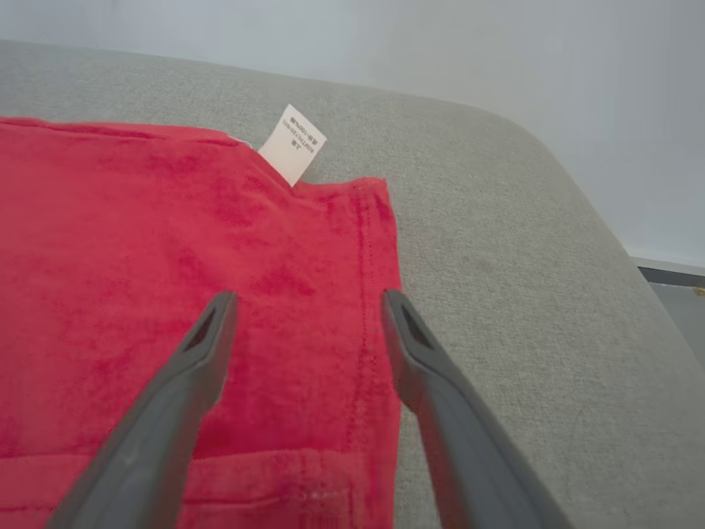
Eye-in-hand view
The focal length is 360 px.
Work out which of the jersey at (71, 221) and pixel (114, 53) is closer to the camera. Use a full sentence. When the jersey at (71, 221) and pixel (114, 53) are compared by distance to the camera, the closer is the jersey at (71, 221).
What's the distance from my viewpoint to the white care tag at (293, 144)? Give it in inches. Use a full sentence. The distance between the lens and the white care tag at (293, 144) is 7.0 inches.
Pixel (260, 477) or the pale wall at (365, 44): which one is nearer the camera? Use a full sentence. Of pixel (260, 477) and the pale wall at (365, 44), the camera is closer to pixel (260, 477).
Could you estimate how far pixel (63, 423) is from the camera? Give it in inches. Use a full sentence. The camera is separated from pixel (63, 423) by 3.9 inches.
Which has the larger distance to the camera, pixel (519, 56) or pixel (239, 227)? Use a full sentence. Between pixel (519, 56) and pixel (239, 227), the more distant from the lens is pixel (519, 56).
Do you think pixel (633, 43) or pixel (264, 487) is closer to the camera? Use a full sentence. In the comparison between pixel (633, 43) and pixel (264, 487), the closer to the camera is pixel (264, 487).
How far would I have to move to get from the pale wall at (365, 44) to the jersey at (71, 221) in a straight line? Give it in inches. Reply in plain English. Straight-line distance, the pale wall at (365, 44) to the jersey at (71, 221): 16.1 inches.
